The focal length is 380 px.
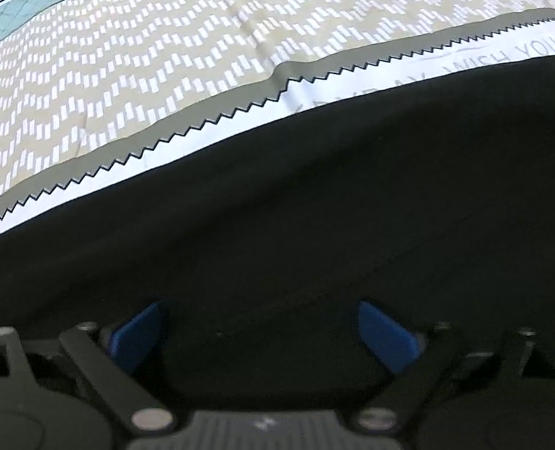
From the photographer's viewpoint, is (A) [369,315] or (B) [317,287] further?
(B) [317,287]

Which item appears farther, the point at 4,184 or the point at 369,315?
the point at 4,184

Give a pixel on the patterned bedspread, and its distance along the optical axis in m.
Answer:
(132, 69), 0.245 m

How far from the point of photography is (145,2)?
0.296 metres

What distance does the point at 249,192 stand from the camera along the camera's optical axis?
6.61 inches

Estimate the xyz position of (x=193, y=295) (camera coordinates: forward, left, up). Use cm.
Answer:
(15.4, 3.5, -2.9)

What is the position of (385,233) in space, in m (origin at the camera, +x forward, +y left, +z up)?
(0.163, -0.047, -0.004)

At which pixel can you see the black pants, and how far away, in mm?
(306,192), 170 mm

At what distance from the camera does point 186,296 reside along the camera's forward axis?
6.04 inches

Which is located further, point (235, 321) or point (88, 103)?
point (88, 103)

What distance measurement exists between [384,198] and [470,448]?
131 millimetres

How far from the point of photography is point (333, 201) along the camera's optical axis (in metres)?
0.169

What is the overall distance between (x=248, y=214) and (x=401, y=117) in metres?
0.091

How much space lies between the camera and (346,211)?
0.548 feet

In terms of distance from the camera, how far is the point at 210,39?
25.3 cm

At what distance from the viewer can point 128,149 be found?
20.6cm

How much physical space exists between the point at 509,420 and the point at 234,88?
8.54 inches

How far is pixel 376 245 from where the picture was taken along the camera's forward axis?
0.161 m

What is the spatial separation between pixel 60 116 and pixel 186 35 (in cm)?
11.2
